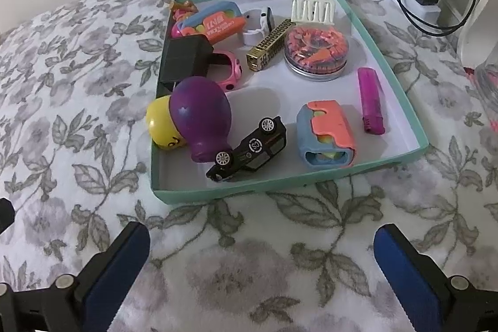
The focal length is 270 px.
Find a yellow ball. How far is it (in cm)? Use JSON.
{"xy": [162, 123], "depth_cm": 21.2}
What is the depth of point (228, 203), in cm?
21.9
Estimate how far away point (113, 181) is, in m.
0.24
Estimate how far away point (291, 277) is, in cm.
18.6
